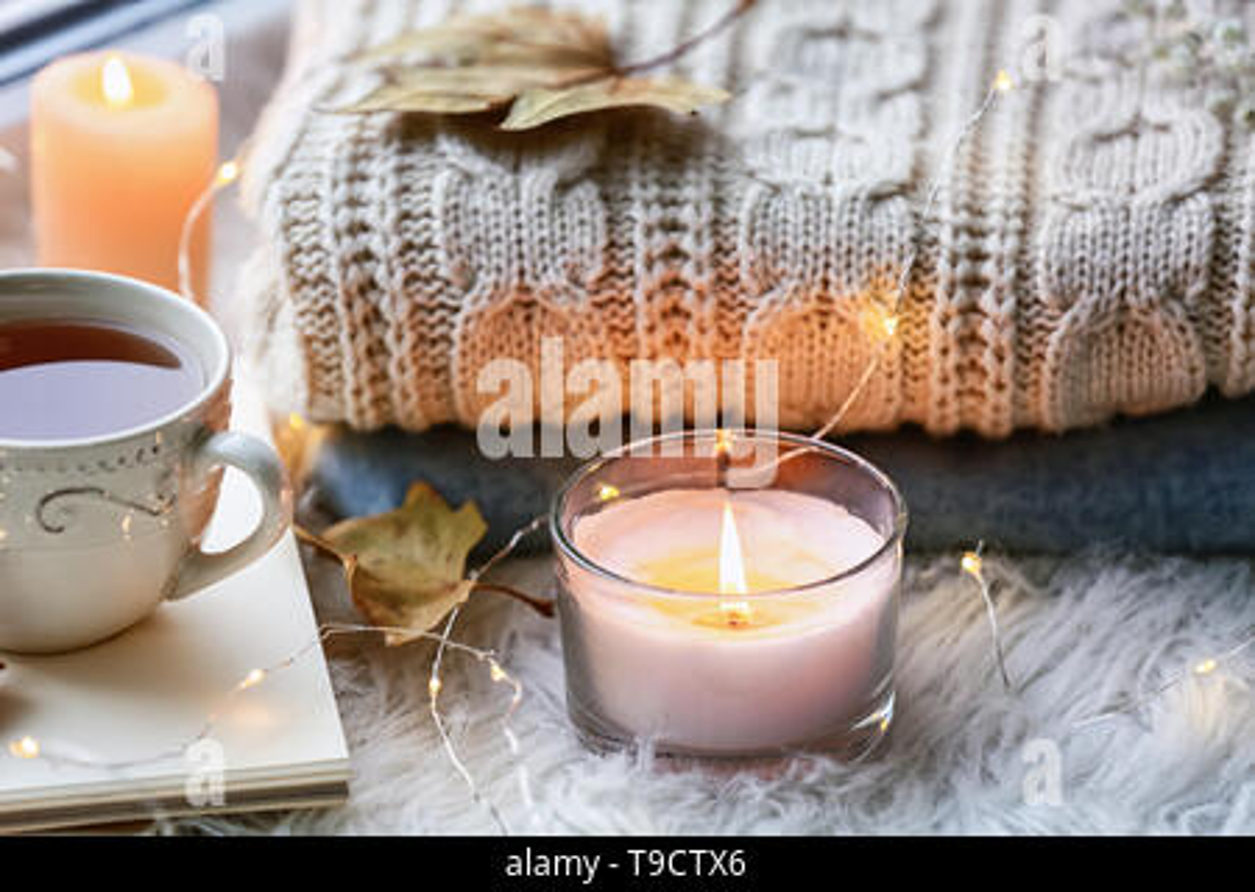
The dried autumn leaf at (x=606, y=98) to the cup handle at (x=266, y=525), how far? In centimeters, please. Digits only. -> 17.1
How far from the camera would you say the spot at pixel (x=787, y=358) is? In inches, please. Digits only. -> 32.7
